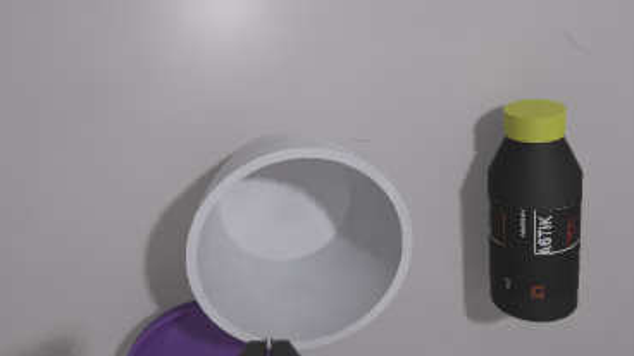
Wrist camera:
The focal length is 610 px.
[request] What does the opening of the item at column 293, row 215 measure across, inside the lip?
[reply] 9.7cm
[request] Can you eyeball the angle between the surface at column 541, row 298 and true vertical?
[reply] 72 deg
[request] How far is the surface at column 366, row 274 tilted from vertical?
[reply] 12 deg
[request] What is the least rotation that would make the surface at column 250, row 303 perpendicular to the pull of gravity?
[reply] 78 deg
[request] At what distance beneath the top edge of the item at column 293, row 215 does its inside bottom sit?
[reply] 5.6cm
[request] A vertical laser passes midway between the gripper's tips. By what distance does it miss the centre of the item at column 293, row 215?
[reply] 5.9cm
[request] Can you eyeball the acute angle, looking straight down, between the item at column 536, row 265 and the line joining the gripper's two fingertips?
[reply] 82 deg
